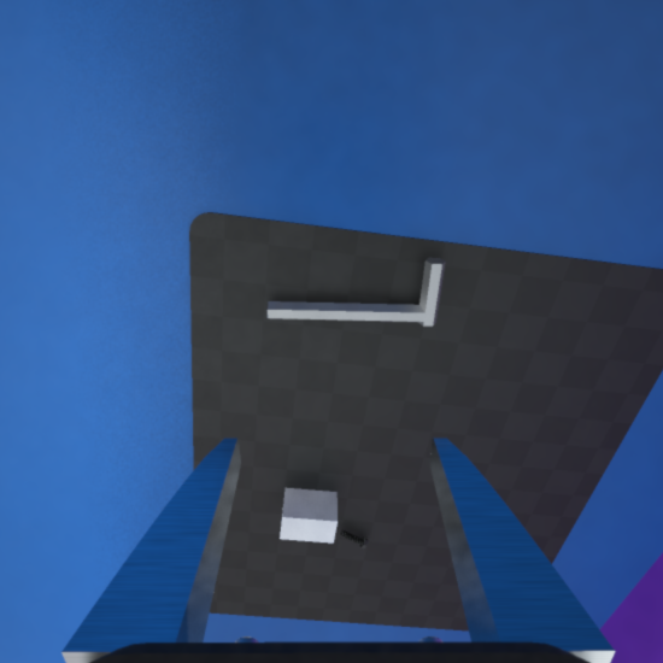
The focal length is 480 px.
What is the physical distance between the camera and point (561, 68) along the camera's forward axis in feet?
0.636

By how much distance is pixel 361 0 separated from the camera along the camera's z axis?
0.599 feet

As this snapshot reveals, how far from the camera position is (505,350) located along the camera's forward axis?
0.259m

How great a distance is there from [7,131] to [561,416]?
1.029ft

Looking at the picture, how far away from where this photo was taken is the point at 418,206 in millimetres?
222

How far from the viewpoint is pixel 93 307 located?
0.247 m

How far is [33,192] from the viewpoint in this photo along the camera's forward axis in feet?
0.714

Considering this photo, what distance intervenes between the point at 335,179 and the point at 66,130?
116mm

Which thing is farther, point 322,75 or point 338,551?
point 338,551

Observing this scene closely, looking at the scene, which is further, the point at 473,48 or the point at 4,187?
the point at 4,187

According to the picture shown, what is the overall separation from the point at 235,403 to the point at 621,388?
0.219m

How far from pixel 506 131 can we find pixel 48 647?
51.2 cm

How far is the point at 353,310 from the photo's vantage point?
0.782ft

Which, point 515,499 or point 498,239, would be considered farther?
point 515,499

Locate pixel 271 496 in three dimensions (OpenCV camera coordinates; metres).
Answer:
(-0.039, 0.108, 0.315)

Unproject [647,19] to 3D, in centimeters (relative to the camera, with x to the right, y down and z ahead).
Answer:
(12.2, -12.0, 18.6)

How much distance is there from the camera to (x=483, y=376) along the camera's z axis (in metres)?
0.268
